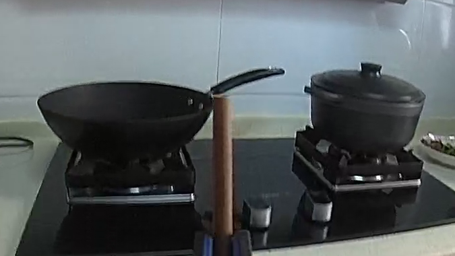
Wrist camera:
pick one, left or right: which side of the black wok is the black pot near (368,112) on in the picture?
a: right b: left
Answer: a
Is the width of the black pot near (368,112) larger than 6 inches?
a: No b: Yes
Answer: b
